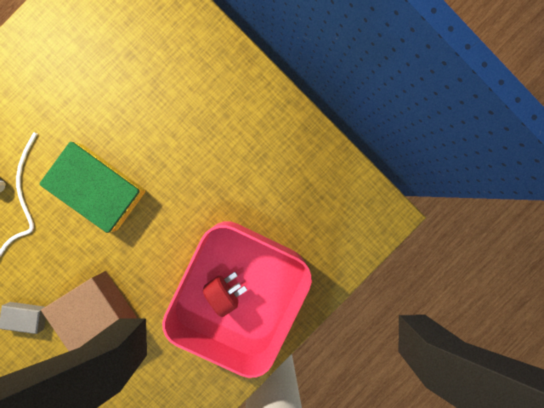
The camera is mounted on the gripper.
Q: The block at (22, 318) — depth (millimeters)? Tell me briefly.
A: The block at (22, 318) lies at roughly 415 mm from the camera.
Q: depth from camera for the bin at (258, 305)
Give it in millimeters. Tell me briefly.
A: Looking through the camera, the bin at (258, 305) is about 437 mm away.
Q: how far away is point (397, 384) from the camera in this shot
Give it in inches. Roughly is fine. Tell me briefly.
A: From the viewpoint of this photo, point (397, 384) is 56 in away.
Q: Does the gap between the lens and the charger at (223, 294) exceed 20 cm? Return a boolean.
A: true
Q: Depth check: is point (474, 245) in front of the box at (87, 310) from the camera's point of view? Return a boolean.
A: false
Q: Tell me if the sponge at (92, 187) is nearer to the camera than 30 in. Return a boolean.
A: true
